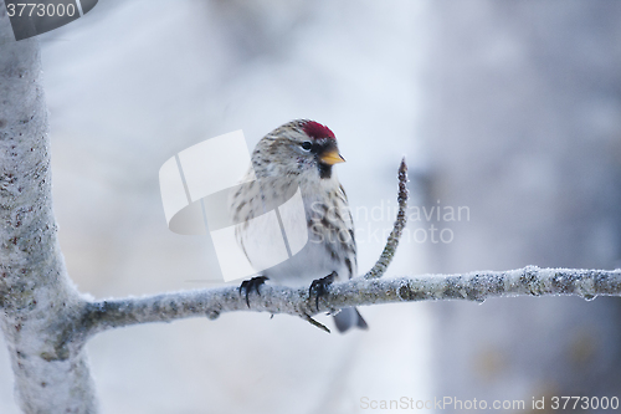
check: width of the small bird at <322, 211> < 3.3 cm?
no
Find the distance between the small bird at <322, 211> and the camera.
0.361 m
